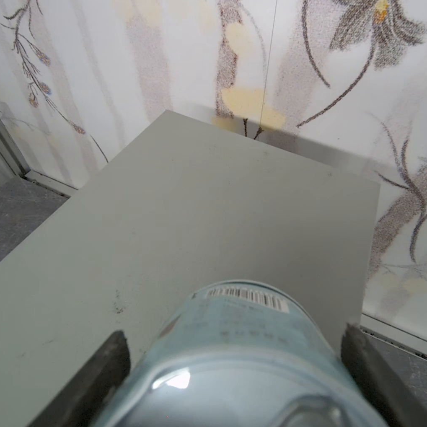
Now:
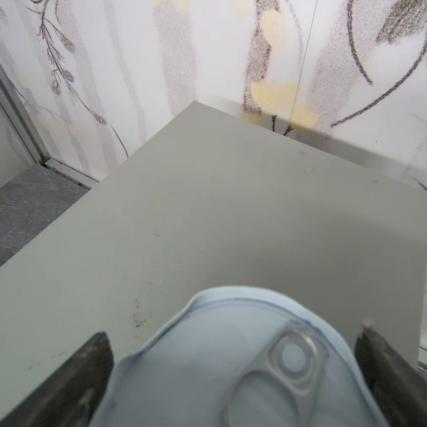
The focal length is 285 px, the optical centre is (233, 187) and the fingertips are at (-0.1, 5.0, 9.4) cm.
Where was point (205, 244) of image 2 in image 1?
[179, 240]
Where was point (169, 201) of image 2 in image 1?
[146, 204]
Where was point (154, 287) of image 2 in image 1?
[133, 279]
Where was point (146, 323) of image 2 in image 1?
[126, 309]
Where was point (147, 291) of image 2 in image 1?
[126, 282]
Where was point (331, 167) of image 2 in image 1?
[291, 165]
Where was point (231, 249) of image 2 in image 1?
[202, 243]
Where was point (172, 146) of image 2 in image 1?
[147, 153]
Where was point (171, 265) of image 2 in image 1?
[148, 260]
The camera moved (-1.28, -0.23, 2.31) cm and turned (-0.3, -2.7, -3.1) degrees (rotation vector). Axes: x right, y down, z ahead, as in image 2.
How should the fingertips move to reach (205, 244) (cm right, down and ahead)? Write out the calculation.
Match in image 1: (179, 240)
Lens distortion: small
With the camera's turn undone = (179, 240) rotated by (0.3, 2.7, 3.1) degrees = (190, 235)
Parallax in x = 190 - 205 = -15 px
Pixels from centre = 190 - 233 = -43 px
Depth = (focal length · move right - pixels from centre · move ahead) / parallax = (285 · (-1.28) - (-43) · 2.31) / (-15) = (-364.8 - (-99.33)) / (-15) = -265.47 / (-15) = 17.7 cm
Right of the camera = (x - centre x) · depth / focal length = (205 - 233) · 17.7 / 285 = -1.7 cm
Down from the camera = (y - centre y) · depth / focal length = (244 - 187) · 17.7 / 285 = 3.5 cm
Offset = (right, down, depth) - fingertips = (-1.7, 3.5, 17.7) - (-0.1, 5.0, 9.4) = (-1.6, -1.5, 8.3) cm
Is that point where the fingertips would close? no
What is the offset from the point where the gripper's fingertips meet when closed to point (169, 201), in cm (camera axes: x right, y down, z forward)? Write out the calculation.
Match in image 1: (146, 204)
Lens distortion: small
With the camera's turn undone = (146, 204) rotated by (0.3, 2.7, 3.1) degrees = (160, 198)
Parallax in x = 160 - 169 = -9 px, too small to triangulate
Depth ≈ 18.9 cm
Right of the camera = (x - centre x) · depth / focal length = (169 - 233) · 18.9 / 285 = -4.2 cm
Down from the camera = (y - centre y) · depth / focal length = (201 - 187) · 18.9 / 285 = 0.9 cm
Offset = (right, down, depth) - fingertips = (-4.2, 0.9, 18.9) - (-0.1, 5.0, 9.4) = (-4.1, -4.1, 9.5) cm
Is that point where the fingertips would close? no
